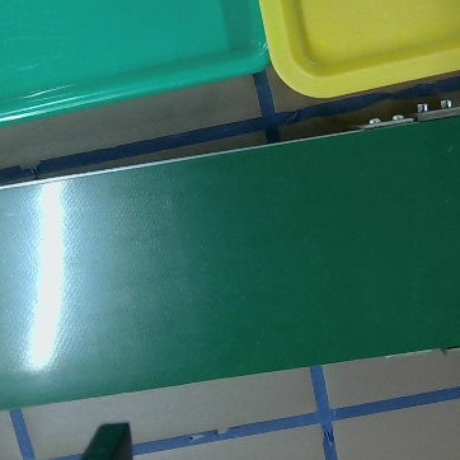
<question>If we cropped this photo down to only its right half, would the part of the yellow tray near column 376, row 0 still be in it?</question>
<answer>yes</answer>
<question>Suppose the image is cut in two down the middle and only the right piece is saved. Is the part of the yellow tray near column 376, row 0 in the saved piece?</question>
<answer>yes</answer>
